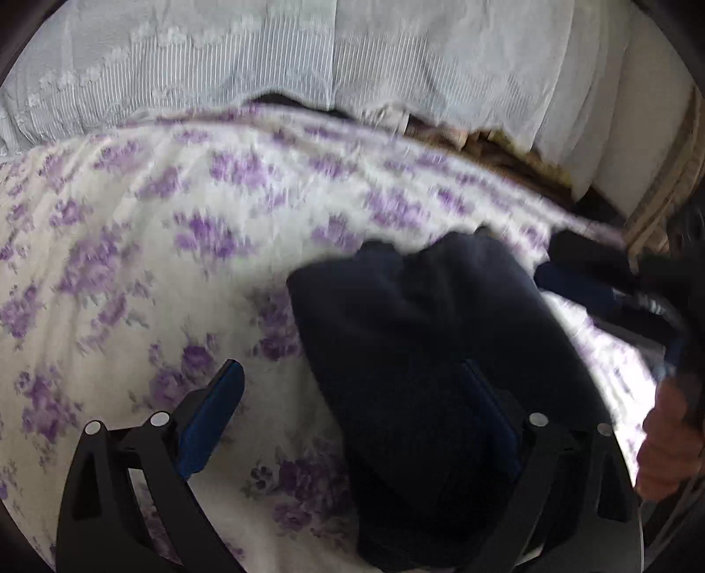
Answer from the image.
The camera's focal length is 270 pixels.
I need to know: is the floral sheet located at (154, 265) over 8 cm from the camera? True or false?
True
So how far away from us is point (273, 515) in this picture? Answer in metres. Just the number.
0.087
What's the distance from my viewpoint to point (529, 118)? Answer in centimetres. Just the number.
39.7
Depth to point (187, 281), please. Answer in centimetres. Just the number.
13.8
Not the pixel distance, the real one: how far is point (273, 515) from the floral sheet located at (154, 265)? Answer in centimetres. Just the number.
15.2
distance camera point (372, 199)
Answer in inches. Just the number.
10.6
